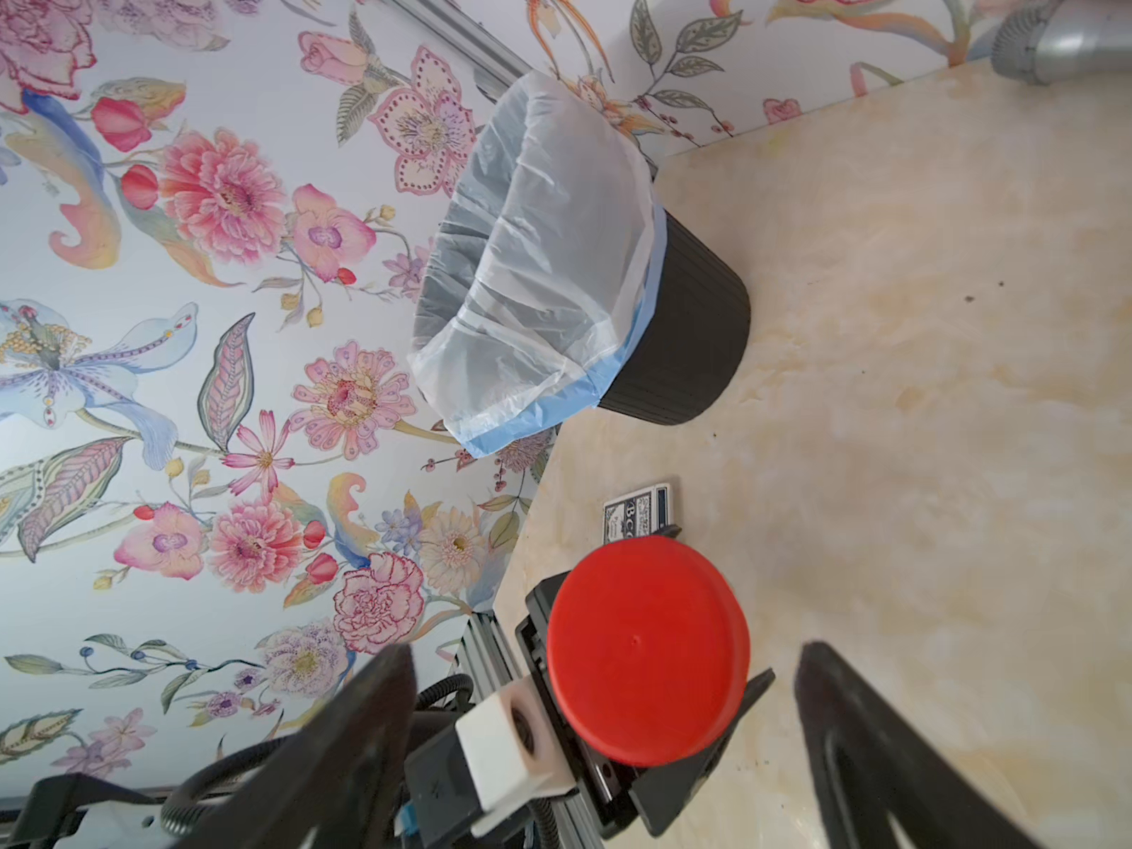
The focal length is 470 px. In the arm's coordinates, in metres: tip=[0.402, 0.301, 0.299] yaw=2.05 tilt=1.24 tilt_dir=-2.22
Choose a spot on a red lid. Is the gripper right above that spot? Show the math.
Red lid: at (650, 644)
Going straight down, the gripper lands at: (1040, 715)
Gap right in the image: about -0.041 m
Gap up in the image: about 0.015 m
Image right, in the arm's axes = (cos(yaw), sin(yaw)) = (cos(2.05), sin(2.05)) = (-0.461, 0.887)
Image up, in the arm's axes = (-sin(yaw), cos(yaw)) = (-0.887, -0.461)
Move = gap right * image right + gap up * image up = -0.041 * (-0.461, 0.887) + 0.015 * (-0.887, -0.461) = (0.006, -0.043) m
New position = tip + move = (0.402, 0.301) + (0.006, -0.043) = (0.408, 0.258) m
Length of the move = sqrt(0.006^2 + (-0.043)^2) = 0.043 m
Lined up (within 0.02 m)? 0.043 >= 0.02, so no
